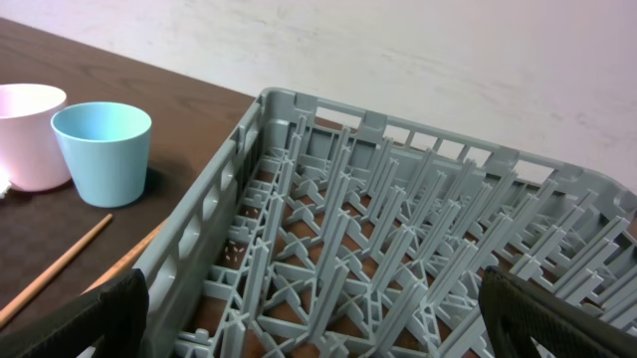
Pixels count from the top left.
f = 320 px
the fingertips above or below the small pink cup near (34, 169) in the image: below
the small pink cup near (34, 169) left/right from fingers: 25.6 centimetres left
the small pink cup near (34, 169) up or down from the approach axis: down
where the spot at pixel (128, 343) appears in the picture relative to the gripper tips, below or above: below
